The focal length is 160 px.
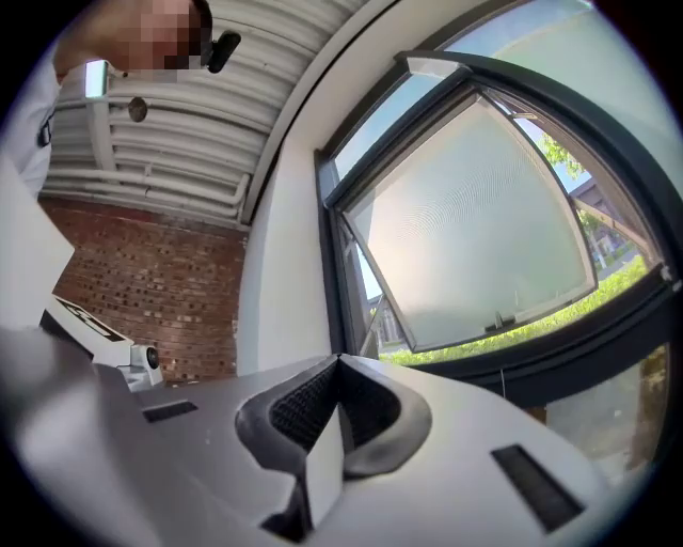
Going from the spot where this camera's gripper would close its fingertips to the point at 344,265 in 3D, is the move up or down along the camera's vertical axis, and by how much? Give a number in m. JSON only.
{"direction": "up", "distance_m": 0.093}

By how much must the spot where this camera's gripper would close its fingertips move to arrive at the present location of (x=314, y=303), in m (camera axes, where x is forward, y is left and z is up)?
(0.474, 0.088, -0.052)

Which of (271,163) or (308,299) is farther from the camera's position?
(271,163)

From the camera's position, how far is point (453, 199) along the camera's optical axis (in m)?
0.50

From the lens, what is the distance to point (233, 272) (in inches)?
58.29

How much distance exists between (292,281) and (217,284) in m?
1.27

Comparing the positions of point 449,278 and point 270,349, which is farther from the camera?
point 449,278

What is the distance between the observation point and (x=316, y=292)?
60.8cm

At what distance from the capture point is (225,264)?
4.802 feet

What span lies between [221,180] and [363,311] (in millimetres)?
2047

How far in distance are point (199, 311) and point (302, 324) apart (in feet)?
4.21

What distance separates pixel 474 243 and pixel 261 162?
5.605 feet

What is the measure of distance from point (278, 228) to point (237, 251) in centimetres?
132.2

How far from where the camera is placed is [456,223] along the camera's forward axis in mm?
516

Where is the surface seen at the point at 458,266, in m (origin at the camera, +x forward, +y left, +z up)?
(0.536, -0.449, 0.033)

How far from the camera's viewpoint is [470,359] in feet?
0.85

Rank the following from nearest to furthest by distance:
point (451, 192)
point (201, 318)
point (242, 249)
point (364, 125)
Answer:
point (451, 192) → point (364, 125) → point (201, 318) → point (242, 249)

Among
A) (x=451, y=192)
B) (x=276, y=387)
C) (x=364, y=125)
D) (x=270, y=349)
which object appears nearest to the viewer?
(x=276, y=387)

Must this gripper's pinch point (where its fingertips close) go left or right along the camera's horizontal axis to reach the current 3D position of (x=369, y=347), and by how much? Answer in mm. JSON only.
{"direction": "right", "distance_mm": 115}

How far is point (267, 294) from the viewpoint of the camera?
19.02 inches

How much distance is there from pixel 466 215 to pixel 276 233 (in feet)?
2.38

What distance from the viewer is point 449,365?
290 mm

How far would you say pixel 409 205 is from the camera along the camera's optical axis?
630 mm

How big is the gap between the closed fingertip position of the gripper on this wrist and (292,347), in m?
0.42

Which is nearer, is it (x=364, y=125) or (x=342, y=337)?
(x=342, y=337)

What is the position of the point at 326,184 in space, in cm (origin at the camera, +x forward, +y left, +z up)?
(93.1, 8.9, 56.8)

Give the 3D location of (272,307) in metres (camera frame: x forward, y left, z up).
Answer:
(0.477, 0.210, -0.099)
